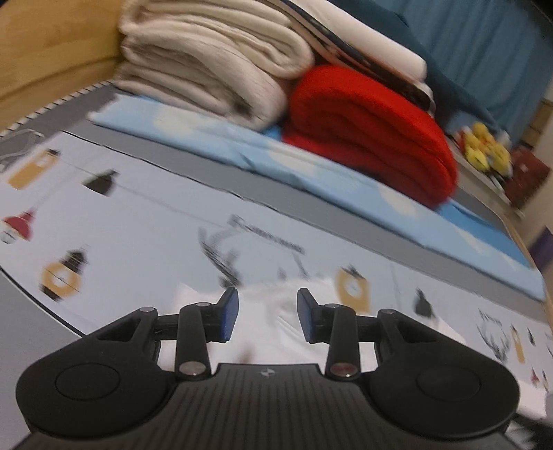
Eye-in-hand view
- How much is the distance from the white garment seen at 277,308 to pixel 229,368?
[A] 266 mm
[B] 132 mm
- A
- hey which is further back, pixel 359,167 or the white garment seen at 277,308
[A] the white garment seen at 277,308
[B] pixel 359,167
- B
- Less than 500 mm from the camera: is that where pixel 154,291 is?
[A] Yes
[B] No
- A
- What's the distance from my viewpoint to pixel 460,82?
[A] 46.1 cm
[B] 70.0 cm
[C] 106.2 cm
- C
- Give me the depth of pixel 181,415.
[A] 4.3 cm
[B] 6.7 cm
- A
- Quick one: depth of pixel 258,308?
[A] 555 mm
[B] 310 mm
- B
